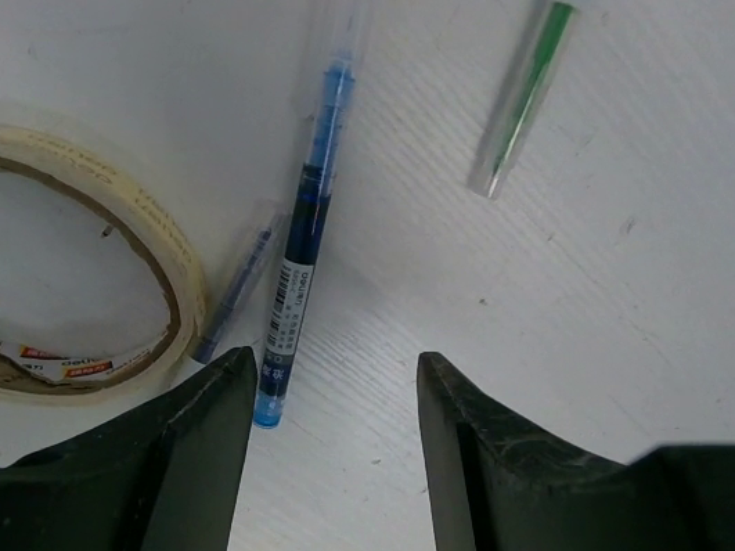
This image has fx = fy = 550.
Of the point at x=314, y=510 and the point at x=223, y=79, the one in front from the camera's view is the point at x=223, y=79.
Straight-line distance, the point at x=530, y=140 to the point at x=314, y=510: 147 mm.
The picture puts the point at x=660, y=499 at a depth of 36 mm.
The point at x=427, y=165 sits 162 mm from the camera.
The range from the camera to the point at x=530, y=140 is 163 mm.
